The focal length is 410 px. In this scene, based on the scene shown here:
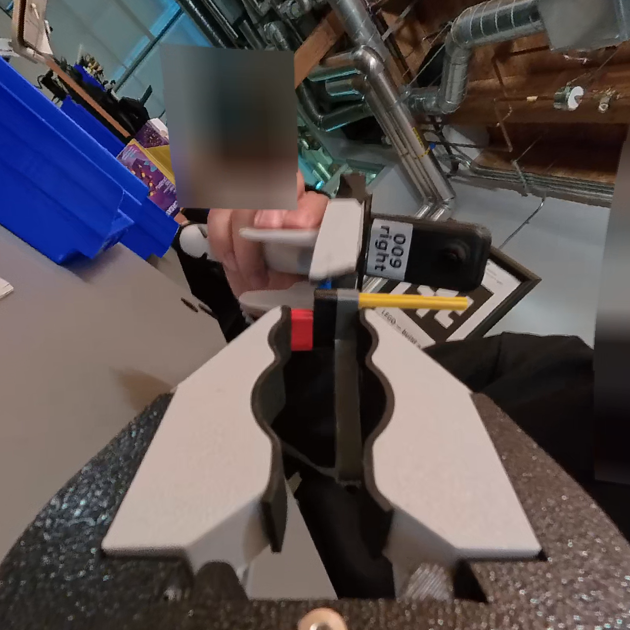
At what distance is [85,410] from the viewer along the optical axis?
0.848ft

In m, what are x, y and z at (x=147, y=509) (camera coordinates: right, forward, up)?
(-0.028, 0.067, -0.033)

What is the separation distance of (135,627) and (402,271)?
0.272 meters

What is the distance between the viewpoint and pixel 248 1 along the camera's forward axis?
15.941ft

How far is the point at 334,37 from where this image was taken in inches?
154.24

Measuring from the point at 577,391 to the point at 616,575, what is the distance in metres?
0.380

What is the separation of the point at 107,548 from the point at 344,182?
0.663 feet

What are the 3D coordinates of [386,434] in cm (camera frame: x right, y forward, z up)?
(1.5, 8.1, -2.5)

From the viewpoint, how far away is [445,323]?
850 millimetres

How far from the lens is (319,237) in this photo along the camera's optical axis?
0.169m

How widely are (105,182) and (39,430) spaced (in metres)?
0.258

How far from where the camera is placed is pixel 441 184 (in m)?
4.051

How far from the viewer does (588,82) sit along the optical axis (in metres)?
2.793

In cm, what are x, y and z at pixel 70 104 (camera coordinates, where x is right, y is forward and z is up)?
(-77.4, 140.5, 65.7)

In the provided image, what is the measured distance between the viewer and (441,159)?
4.341 meters

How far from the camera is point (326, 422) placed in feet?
1.440
